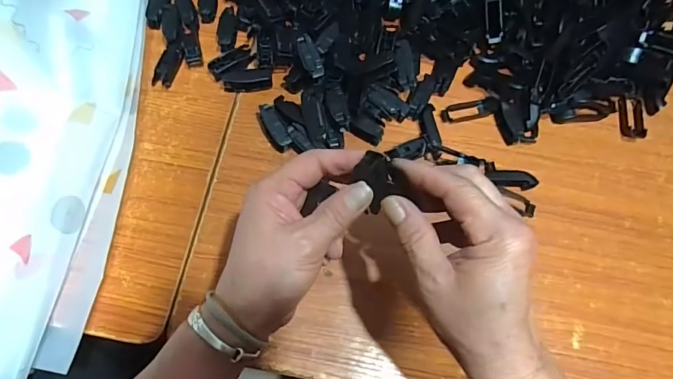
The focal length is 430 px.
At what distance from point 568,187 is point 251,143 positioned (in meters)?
0.307

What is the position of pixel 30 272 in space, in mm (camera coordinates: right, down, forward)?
(-248, 67, 335)

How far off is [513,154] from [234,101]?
0.282 m

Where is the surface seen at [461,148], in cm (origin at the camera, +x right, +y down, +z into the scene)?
(12.2, -4.0, 42.6)

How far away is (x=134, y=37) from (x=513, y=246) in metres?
0.409

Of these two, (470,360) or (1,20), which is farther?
(1,20)

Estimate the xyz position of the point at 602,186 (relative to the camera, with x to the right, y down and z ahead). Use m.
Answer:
(0.253, -0.003, 0.421)

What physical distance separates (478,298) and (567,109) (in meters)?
0.289

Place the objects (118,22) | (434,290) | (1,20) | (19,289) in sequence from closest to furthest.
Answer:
(434,290), (19,289), (1,20), (118,22)

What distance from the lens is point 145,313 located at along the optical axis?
350 mm

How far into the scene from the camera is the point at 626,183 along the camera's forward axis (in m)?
0.424

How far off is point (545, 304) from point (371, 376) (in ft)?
0.537

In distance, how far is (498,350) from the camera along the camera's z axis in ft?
0.784

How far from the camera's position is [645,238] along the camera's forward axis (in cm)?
40.2

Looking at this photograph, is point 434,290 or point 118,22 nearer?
point 434,290

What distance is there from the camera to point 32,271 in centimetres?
33.4

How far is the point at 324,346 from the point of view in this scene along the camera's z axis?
0.350 meters

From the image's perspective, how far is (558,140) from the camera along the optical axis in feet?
1.434

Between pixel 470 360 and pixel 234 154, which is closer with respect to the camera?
pixel 470 360

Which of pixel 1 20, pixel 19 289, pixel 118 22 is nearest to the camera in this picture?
pixel 19 289

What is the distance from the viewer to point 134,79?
42.3 cm

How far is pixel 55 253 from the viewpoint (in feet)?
1.105

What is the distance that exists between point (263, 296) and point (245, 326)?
2.2cm
